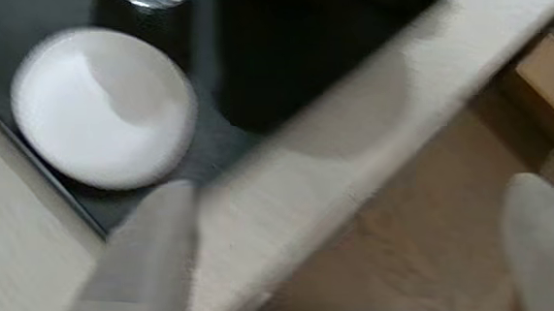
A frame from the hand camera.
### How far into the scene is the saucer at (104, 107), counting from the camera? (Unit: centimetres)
40.8 centimetres

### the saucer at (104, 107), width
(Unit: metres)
0.115 metres

